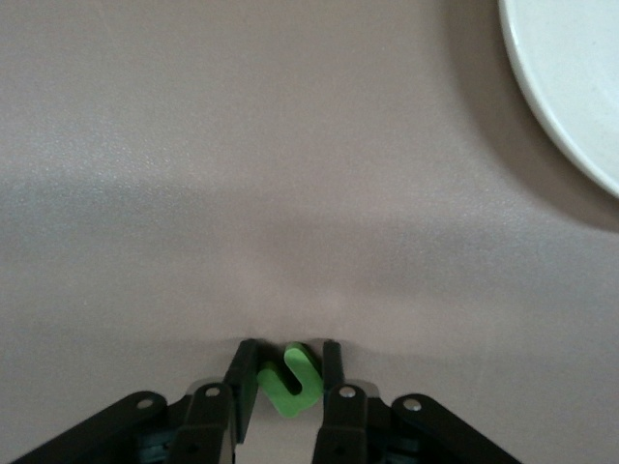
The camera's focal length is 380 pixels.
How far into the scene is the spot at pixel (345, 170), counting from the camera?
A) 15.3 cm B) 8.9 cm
A)
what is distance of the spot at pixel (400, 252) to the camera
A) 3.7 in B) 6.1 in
B)
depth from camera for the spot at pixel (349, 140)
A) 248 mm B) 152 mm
B)
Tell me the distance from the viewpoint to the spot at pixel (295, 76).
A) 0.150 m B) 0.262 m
A)
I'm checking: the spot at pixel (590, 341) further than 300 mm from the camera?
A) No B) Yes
A)
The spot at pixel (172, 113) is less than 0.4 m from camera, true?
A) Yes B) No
A)
